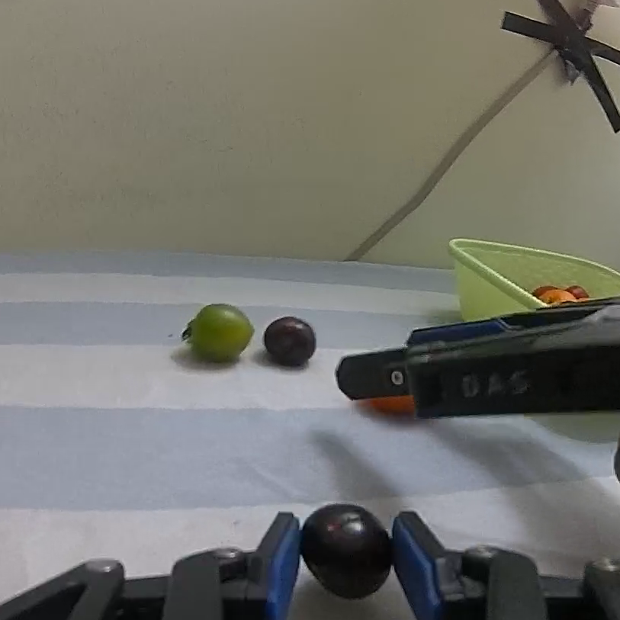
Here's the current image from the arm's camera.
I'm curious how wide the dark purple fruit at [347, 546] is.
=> Around 0.023 meters
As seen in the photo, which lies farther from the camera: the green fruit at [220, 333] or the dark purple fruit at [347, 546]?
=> The green fruit
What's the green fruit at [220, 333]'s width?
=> Around 0.030 meters
